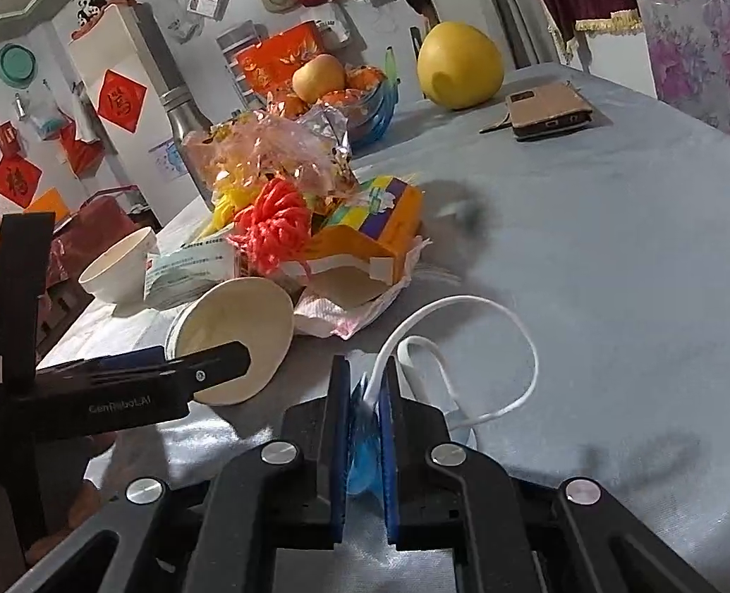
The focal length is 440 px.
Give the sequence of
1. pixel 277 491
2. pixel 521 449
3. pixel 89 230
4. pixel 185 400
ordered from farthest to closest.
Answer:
pixel 89 230, pixel 185 400, pixel 521 449, pixel 277 491

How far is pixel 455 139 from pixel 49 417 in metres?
0.469

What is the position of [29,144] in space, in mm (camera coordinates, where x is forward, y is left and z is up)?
(2143, 2268, 967)

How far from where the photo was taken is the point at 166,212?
264.7cm

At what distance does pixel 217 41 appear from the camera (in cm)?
211.4

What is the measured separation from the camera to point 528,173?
0.328 meters

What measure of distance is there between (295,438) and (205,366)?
114 mm

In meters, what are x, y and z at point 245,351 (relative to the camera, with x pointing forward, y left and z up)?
(0.216, 0.061, -0.029)

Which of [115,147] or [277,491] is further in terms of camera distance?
[115,147]

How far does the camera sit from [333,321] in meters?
0.243

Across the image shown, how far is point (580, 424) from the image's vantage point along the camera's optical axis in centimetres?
14.6

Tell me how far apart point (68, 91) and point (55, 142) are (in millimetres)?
393

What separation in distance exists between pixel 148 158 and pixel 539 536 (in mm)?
2869

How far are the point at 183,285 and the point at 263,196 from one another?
0.080 meters

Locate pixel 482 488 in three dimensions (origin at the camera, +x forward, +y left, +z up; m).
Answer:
(0.074, -0.022, -0.037)

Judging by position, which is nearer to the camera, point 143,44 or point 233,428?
point 233,428

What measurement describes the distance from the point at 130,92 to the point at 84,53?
46.5 cm

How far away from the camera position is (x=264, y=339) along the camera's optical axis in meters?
0.231

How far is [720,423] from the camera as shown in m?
0.110

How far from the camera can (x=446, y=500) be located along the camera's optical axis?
0.077 m

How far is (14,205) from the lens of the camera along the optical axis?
2.037 meters

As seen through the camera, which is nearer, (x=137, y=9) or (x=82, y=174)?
(x=137, y=9)

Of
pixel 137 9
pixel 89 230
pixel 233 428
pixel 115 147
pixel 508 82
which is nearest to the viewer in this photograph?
pixel 233 428
